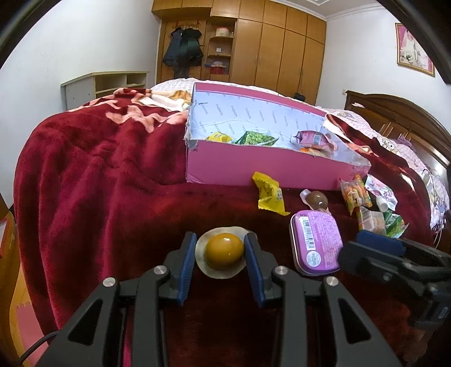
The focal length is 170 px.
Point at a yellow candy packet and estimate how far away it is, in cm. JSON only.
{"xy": [270, 200], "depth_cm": 14.0}
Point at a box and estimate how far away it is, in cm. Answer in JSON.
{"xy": [230, 110], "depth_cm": 28.0}
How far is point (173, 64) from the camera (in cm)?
249.4
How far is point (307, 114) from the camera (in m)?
0.288
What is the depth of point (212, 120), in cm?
28.9
